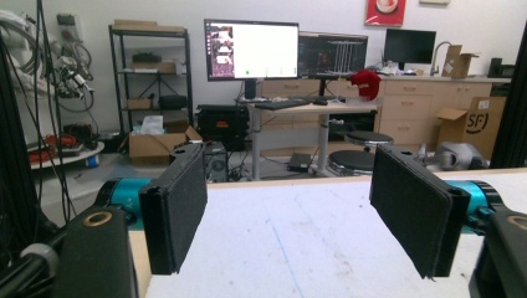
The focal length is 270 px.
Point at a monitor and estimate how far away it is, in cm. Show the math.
Location: (251, 50)
Edge pixels: (205, 50), (297, 50)
Apparent size = 297 - 205 = 92 px
Physical size: about 60.7 cm
Distance = focal length * physical size / apparent size = 270 * 60.7 / 92 = 178.1 cm
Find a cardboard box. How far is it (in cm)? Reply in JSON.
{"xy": [470, 122], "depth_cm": 263.1}
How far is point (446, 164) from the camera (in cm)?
233.1
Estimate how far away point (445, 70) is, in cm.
307.5
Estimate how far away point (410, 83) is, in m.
2.86
